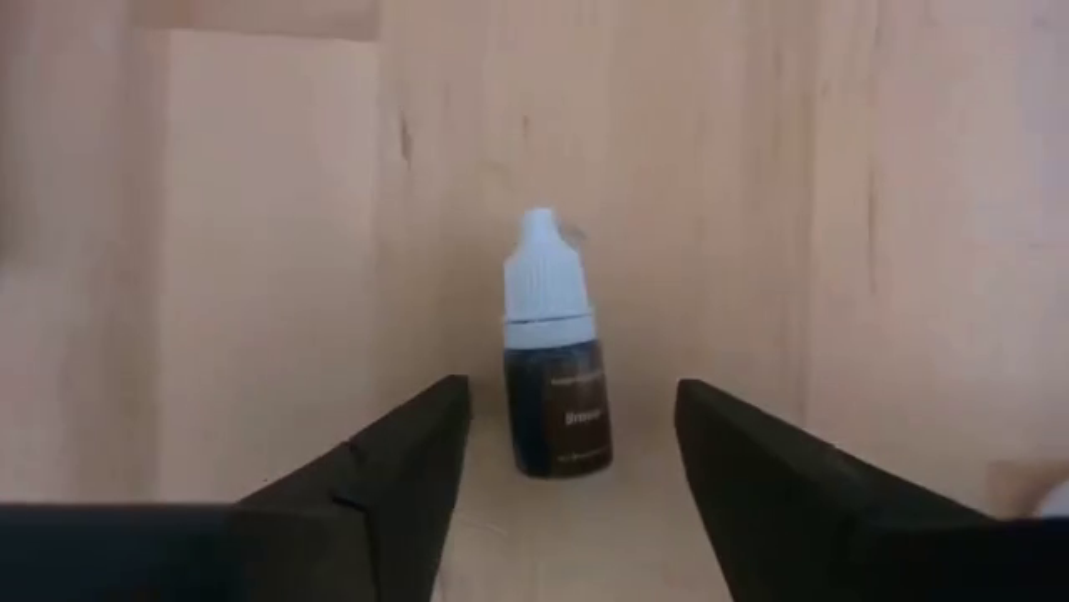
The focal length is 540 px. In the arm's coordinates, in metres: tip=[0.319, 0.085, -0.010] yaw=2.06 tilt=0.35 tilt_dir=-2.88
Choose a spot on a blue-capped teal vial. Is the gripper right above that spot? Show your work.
Blue-capped teal vial: pixel (555, 370)
Going straight down, the gripper lands at: (582, 396)
Gap right in the picture: about -0.007 m
Gap up in the picture: about 0.007 m
Picture right, in the arm's axes = (cos(yaw), sin(yaw)) = (cos(2.06), sin(2.06)) = (-0.470, 0.883)
Picture up, in the arm's axes = (-sin(yaw), cos(yaw)) = (-0.883, -0.470)
Move = gap right * picture right + gap up * picture up = -0.007 * (-0.470, 0.883) + 0.007 * (-0.883, -0.470) = (-0.003, -0.009) m
Target = tip + move = (0.319, 0.085) + (-0.003, -0.009) = (0.316, 0.076) m
Distance to move = sqrt((-0.003)^2 + (-0.009)^2) = 0.009 m
Lined up (within 0.02 m)? 0.009 < 0.02, so yes
